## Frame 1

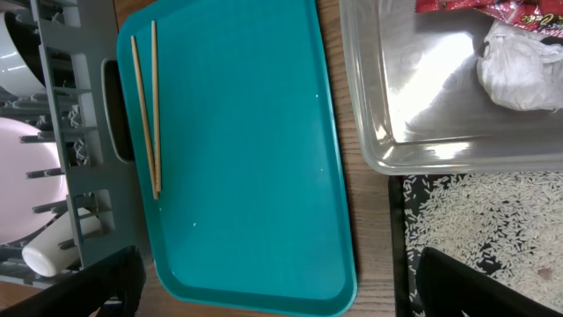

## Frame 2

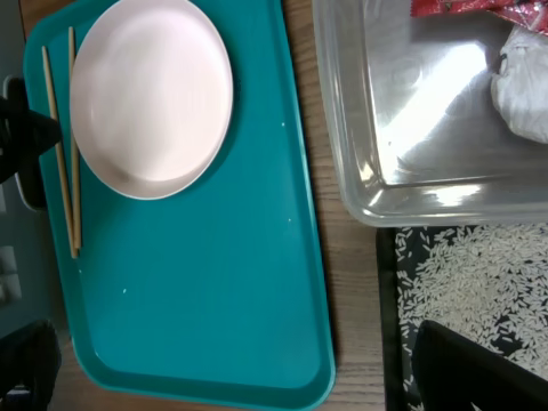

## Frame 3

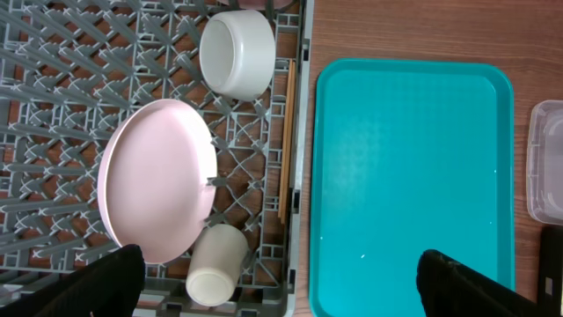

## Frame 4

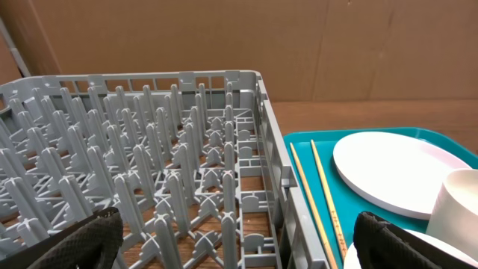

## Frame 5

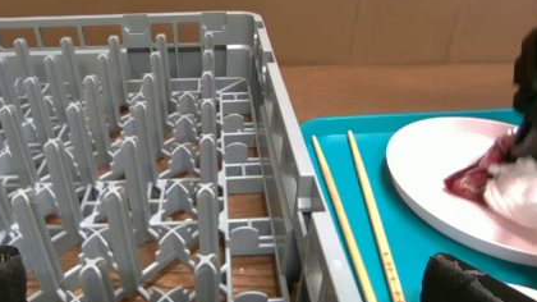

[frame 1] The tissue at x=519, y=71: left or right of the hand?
right
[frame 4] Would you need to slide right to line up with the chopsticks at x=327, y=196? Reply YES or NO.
YES
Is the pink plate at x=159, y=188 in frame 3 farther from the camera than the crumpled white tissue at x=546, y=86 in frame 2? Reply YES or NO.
YES
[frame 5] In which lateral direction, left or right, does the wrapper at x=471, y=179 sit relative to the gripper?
right
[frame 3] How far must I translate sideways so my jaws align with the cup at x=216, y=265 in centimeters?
7.8 left
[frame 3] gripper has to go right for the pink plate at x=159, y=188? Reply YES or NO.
NO
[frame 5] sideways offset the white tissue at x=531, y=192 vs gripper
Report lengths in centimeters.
23.3 right
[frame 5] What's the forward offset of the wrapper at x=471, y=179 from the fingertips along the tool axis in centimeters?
22.6
